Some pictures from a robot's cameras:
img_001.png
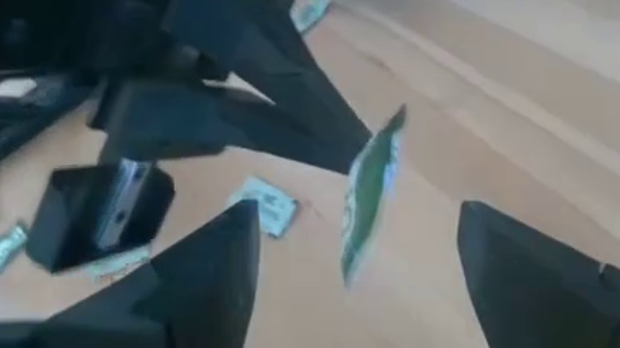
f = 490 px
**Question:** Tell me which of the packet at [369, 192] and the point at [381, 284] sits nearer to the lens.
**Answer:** the packet at [369, 192]

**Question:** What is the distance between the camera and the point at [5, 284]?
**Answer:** 45.5 centimetres

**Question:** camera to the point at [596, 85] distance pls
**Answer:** 33.5 centimetres

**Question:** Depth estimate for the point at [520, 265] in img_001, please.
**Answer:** 8.4 centimetres

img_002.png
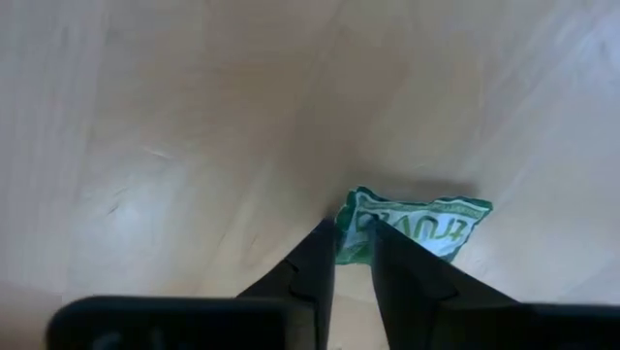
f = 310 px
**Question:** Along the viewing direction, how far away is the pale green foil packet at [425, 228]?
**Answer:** 10.2 centimetres

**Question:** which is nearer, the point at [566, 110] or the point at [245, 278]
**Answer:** the point at [566, 110]

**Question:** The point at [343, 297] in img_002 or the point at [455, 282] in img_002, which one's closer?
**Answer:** the point at [455, 282] in img_002

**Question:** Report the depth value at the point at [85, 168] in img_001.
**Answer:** 18.1 centimetres

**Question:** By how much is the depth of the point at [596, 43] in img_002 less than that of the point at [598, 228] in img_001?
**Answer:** 20.7 centimetres

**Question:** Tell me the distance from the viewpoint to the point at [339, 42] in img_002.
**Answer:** 7.0 centimetres

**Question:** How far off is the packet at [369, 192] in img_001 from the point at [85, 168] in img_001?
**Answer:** 11.1 centimetres

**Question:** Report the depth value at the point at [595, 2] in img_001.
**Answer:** 37.8 centimetres

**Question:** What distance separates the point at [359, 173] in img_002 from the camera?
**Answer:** 8.9 centimetres

